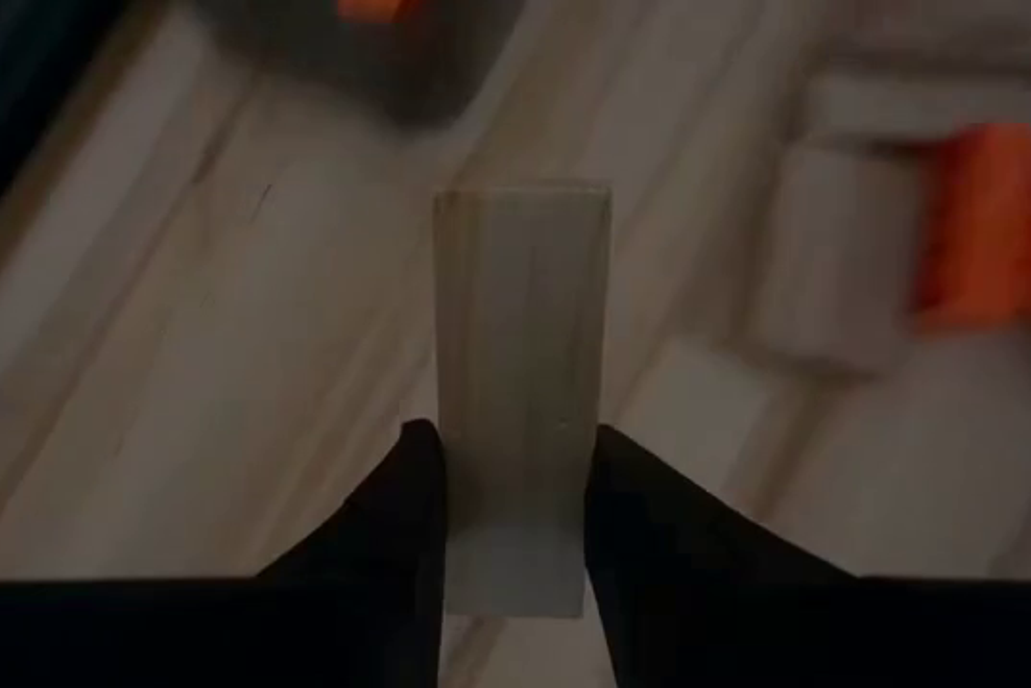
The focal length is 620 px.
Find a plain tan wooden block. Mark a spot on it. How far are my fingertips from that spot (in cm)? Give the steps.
Where the fingertips would meet: at (522, 460), depth ≈ 11.0 cm
Plain tan wooden block: at (517, 329), depth ≈ 9.1 cm
Forward = object depth - fingertip depth = 9.1 - 11.0 = -1.9 cm
Right of the fingertips ≈ -0.2 cm
Down from the fingertips ≈ -2.2 cm
Straight-line distance = sqrt(forward^2 + right^2 + down^2) = sqrt((-1.9)^2 + (-0.2)^2 + (-2.2)^2) = 2.9 cm
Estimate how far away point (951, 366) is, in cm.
21.9
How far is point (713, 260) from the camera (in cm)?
22.8
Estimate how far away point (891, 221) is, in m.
0.211
